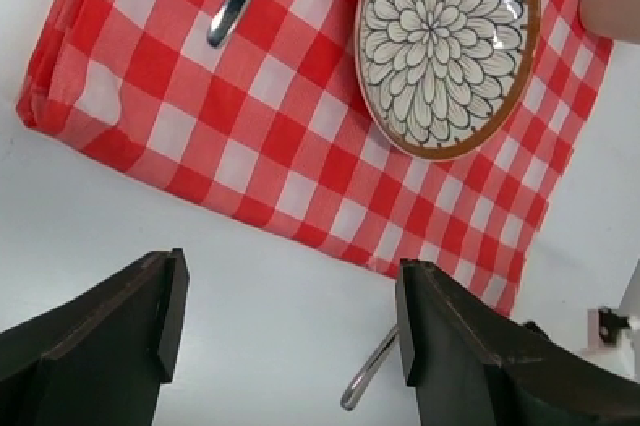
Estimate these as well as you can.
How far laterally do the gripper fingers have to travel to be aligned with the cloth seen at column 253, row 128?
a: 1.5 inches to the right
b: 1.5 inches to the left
b
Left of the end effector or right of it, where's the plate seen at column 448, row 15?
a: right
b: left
a
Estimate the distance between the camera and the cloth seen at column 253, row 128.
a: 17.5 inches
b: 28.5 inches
a
